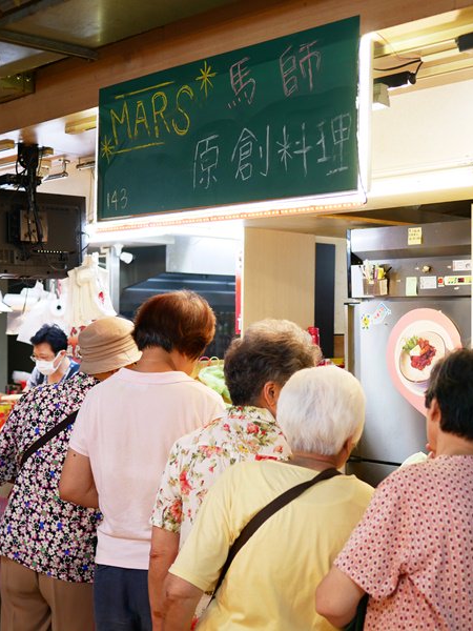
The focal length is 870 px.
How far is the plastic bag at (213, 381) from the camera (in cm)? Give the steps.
Edge pixels: (217, 359), (225, 402)
Real span: about 20.9 cm
Apparent span = sqrt((225 - 217)^2 + (402 - 359)^2) = 44 px
Distance = focal length * real span / apparent span = 870 * 20.9 / 44 = 413.2 cm
